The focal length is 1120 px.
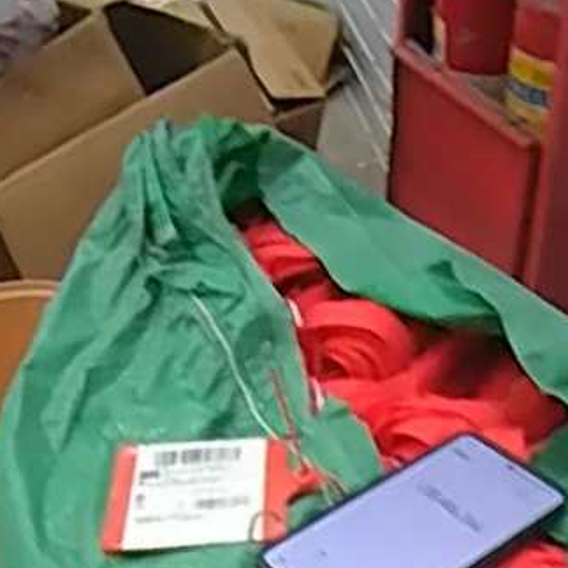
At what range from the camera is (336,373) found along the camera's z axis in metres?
0.724

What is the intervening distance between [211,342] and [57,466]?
123 mm

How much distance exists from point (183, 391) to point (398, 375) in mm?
138

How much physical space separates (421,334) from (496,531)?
196 millimetres

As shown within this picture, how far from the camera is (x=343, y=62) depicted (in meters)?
1.764

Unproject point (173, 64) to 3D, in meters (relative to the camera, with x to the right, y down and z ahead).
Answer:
(-0.132, -0.260, 1.320)

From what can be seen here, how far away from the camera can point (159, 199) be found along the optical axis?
747 millimetres

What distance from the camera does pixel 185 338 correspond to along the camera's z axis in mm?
718

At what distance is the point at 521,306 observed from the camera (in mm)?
673

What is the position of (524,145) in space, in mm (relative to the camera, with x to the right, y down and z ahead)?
(249, -144, 1172)

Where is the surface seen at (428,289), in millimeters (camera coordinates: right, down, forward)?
(94, 4, 735)

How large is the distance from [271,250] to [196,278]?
80mm

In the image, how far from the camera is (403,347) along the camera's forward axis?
2.346ft

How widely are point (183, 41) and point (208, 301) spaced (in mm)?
701

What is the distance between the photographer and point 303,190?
83.1 centimetres

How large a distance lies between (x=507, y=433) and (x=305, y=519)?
0.140 metres

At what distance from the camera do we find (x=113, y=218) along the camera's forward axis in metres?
0.774

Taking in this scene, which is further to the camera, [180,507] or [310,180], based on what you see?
[310,180]

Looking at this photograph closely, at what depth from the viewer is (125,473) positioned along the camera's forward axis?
24.69 inches
